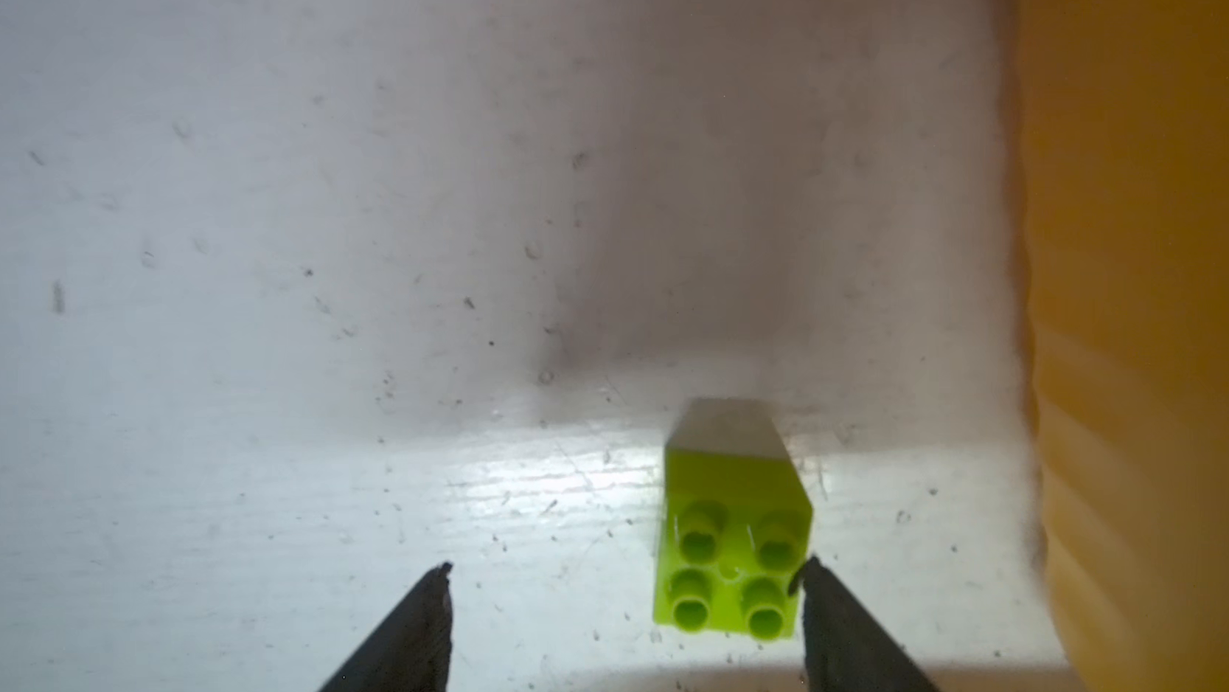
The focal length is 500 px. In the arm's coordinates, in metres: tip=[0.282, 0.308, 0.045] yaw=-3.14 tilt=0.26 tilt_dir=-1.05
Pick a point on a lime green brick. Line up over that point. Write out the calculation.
Lime green brick: pixel (731, 541)
Going straight down, the gripper lands at: (642, 487)
Gap right in the image: about 0.021 m
Gap up in the image: about 0.001 m
Image right, in the arm's axes = (cos(yaw), sin(yaw)) = (cos(-3.14), sin(-3.14)) = (-1.000, -0.002)
Image up, in the arm's axes = (-sin(yaw), cos(yaw)) = (0.002, -1.000)
Move = gap right * image right + gap up * image up = 0.021 * (-1.000, -0.002) + 0.001 * (0.002, -1.000) = (-0.021, -0.001) m
Target = tip + move = (0.282, 0.308) + (-0.021, -0.001) = (0.261, 0.307) m
Length of the move = sqrt((-0.021)^2 + (-0.001)^2) = 0.021 m
Lined up before moving (within 0.02 m)? 0.021 >= 0.02, so no
